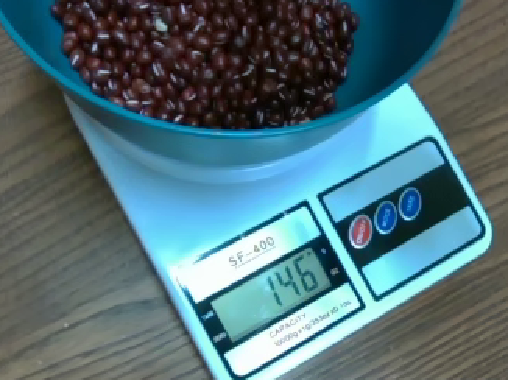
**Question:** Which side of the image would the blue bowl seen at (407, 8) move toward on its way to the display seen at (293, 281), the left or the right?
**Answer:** left

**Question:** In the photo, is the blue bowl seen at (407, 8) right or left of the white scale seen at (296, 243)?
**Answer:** right

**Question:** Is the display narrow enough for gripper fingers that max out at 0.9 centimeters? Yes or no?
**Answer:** no

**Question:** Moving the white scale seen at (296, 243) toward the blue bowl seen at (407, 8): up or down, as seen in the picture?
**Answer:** up

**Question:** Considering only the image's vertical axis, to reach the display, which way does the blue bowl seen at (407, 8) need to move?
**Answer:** down

